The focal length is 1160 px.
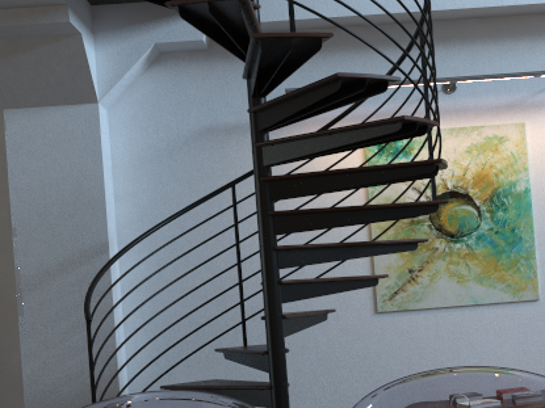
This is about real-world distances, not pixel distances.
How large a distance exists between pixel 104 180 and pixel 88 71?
0.69 metres

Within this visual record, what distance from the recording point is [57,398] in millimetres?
7485

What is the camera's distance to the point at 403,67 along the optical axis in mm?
7846

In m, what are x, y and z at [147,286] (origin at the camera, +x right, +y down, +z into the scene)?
(-0.82, 0.55, 7.82)

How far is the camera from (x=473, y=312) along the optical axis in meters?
7.69

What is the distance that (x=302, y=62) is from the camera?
576 centimetres

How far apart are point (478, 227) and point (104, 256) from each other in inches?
96.7

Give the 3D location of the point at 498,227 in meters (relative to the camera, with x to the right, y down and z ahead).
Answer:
(1.51, 0.16, 7.71)

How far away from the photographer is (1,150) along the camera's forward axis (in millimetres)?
7938

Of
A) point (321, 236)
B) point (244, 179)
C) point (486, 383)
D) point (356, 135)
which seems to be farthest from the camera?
point (321, 236)

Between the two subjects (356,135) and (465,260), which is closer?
(356,135)

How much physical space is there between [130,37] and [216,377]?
7.47ft

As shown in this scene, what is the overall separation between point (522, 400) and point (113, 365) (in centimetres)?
534

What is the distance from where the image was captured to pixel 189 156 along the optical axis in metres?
7.87

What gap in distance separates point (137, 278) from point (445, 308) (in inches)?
81.2

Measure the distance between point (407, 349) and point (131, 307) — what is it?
6.07ft

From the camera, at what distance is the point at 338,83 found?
5540mm

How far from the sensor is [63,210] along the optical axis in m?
7.58

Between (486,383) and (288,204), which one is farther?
(288,204)

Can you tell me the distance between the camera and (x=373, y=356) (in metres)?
7.70

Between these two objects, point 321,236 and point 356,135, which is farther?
point 321,236

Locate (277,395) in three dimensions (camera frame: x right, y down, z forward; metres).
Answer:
(0.03, 1.03, 6.21)

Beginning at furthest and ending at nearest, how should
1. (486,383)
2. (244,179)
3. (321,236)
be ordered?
(321,236)
(244,179)
(486,383)
